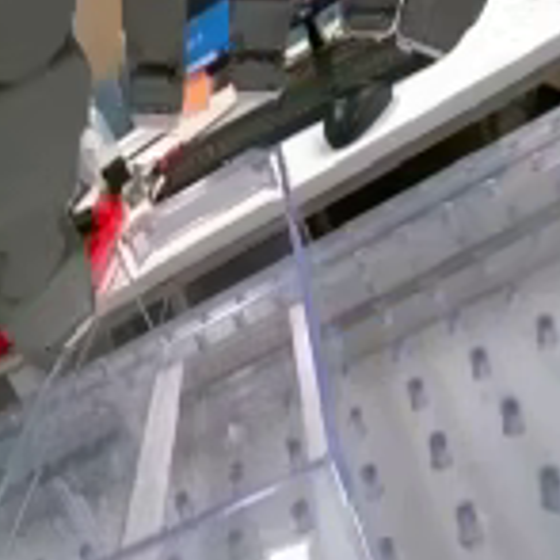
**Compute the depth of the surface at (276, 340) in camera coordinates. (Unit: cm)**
27.9 centimeters.

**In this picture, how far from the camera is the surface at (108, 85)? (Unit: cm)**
231.9 centimeters.

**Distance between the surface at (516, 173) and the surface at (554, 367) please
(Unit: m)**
0.123 meters.

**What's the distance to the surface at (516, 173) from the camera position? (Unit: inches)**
11.2 inches.

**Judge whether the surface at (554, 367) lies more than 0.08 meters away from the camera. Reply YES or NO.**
YES.

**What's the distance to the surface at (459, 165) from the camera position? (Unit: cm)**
31.5 centimeters.

